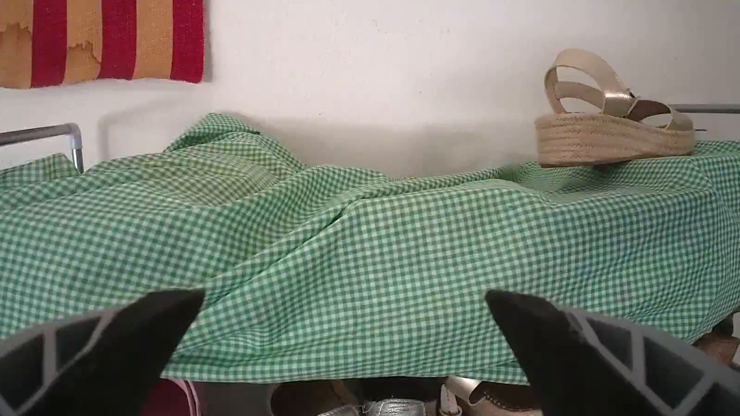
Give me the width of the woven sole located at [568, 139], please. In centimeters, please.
4.8
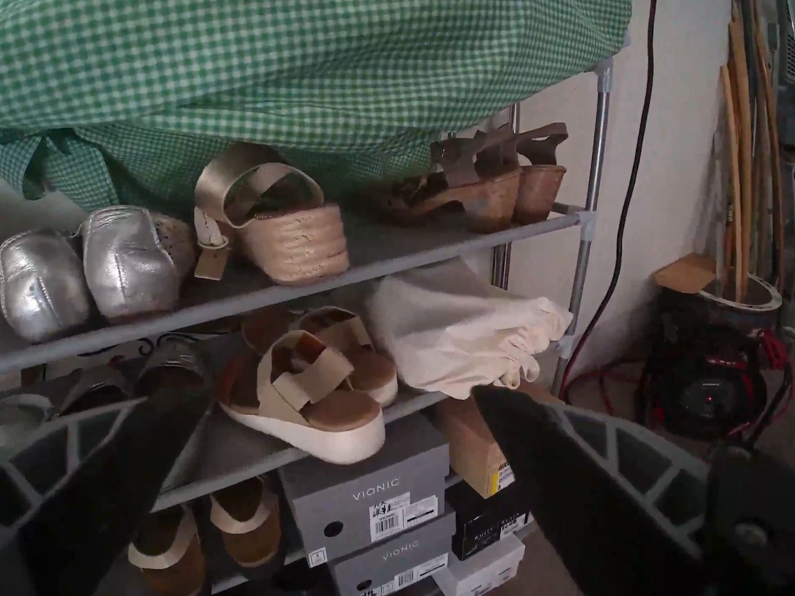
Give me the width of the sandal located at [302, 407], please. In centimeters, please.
10.1
